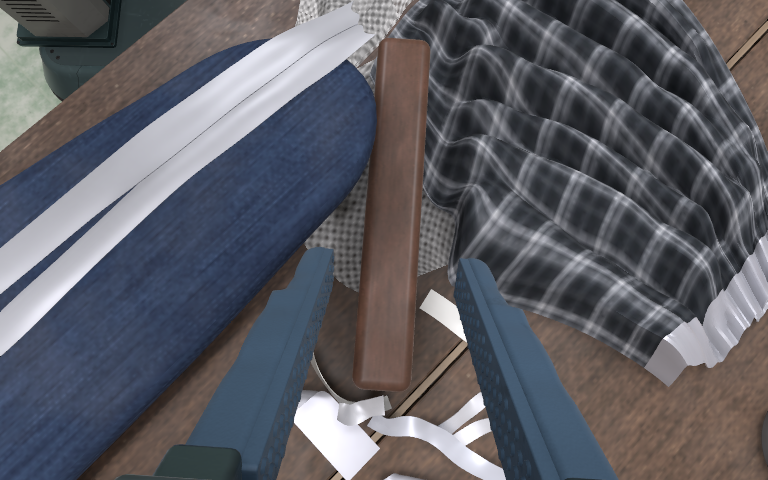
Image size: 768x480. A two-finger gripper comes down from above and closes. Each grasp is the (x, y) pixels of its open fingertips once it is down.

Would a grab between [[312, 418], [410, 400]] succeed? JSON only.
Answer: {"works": false, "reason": "slips"}

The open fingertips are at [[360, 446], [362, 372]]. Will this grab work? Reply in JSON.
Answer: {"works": true}

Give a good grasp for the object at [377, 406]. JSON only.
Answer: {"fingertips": [[352, 442], [363, 376]]}

